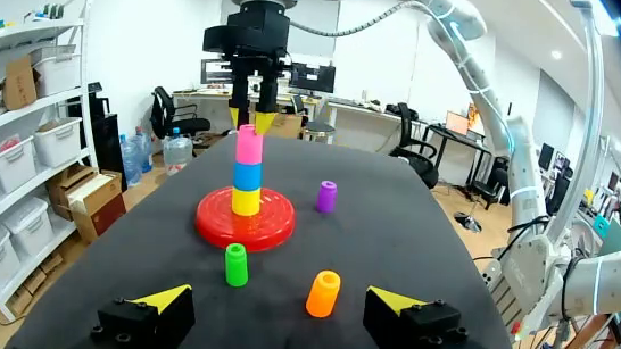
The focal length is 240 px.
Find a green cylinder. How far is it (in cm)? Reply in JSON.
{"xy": [236, 258], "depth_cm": 27.2}
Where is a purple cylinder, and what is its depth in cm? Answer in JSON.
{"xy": [326, 192], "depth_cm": 46.2}
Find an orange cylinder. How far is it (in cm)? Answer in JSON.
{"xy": [326, 283], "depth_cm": 24.4}
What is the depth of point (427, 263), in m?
0.355
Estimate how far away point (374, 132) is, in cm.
279.0
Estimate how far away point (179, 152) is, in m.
2.048
